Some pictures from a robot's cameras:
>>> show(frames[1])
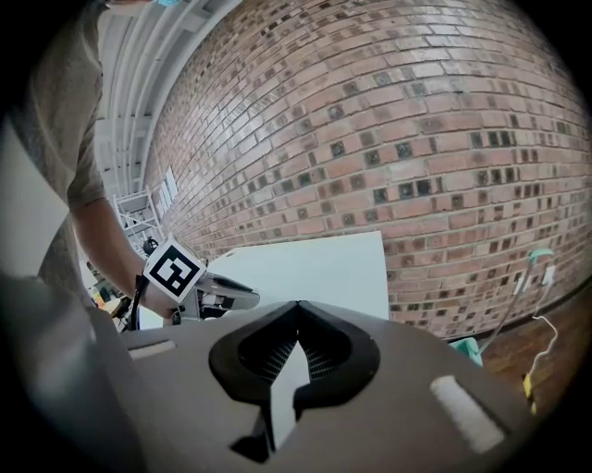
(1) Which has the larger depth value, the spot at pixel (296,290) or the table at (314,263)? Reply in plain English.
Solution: It would be the table at (314,263).
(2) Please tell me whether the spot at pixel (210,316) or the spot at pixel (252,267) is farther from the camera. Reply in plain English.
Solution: The spot at pixel (252,267) is the farther one.
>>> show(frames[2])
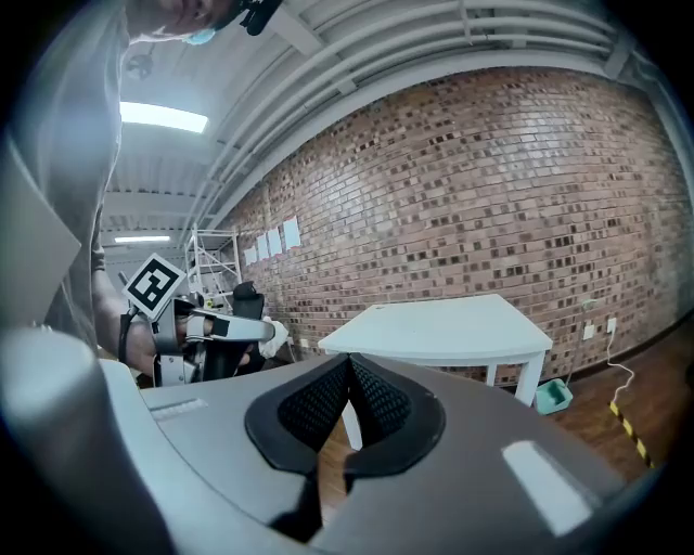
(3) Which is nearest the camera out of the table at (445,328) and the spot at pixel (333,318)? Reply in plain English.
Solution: Closer: the table at (445,328)
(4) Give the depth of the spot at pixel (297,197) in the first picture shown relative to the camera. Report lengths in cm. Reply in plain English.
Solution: The camera is 52.5 centimetres from the spot at pixel (297,197) in the first picture shown.
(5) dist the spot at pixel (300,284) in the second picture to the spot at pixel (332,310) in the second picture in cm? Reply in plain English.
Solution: Straight line: 41.7 centimetres.
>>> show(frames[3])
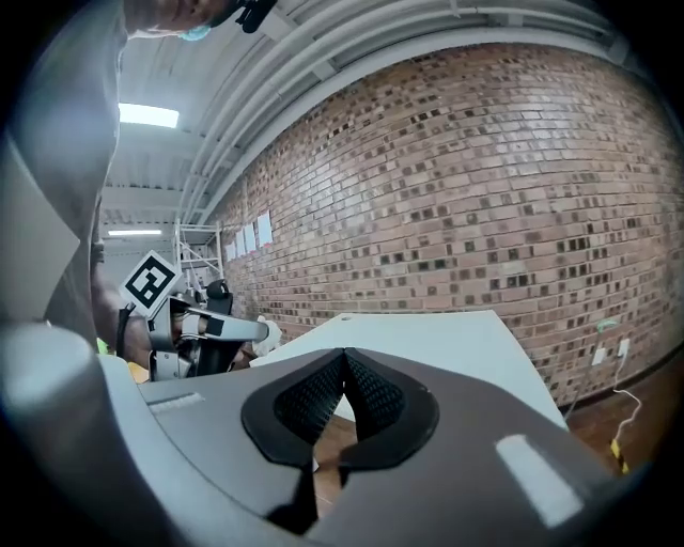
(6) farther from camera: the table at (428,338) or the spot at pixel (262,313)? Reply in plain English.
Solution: The spot at pixel (262,313), I'd say.
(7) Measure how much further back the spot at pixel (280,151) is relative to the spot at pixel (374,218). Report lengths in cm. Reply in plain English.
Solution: By about 38.4 centimetres.
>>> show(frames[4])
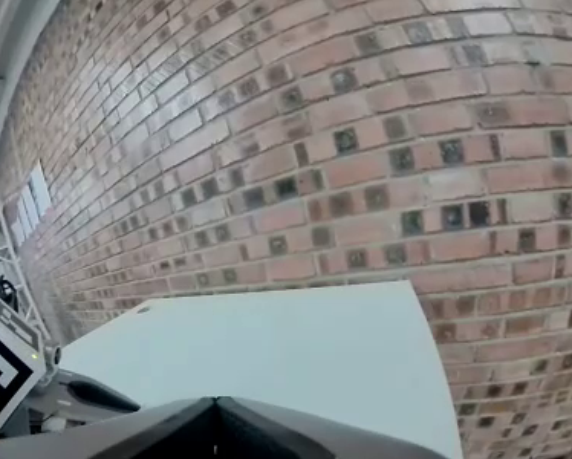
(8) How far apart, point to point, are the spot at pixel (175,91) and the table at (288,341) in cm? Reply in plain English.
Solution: That's roughly 66.3 centimetres.
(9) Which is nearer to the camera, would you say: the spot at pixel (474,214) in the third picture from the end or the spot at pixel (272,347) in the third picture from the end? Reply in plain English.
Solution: The spot at pixel (272,347) in the third picture from the end, it seems.
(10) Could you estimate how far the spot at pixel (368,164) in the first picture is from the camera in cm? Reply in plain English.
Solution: It's roughly 37.4 centimetres from the lens.
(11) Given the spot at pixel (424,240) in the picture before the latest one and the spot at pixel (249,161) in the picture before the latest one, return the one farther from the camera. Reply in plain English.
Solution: The spot at pixel (249,161) in the picture before the latest one sits farther back.
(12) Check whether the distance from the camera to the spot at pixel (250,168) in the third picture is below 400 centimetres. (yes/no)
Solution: yes
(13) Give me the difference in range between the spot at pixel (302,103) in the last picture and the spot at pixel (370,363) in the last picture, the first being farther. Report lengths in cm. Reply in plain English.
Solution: The gap is 24.3 centimetres.
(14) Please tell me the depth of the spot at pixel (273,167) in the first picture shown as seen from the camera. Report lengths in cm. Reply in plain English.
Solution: Roughly 52.3 centimetres from the viewpoint.
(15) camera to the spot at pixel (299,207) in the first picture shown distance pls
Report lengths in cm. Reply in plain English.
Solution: Around 53.8 centimetres.
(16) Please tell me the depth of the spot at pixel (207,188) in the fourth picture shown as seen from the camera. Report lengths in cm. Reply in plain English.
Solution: It's 57.8 centimetres away.
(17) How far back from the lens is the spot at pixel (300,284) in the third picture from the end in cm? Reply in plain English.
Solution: 153.2 centimetres.
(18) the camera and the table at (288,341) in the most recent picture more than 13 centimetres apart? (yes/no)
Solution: yes
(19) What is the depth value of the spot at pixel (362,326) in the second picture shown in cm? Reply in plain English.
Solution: That's 75.5 centimetres.
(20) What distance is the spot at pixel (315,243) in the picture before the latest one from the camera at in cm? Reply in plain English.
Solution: It's roughly 105.3 centimetres from the lens.
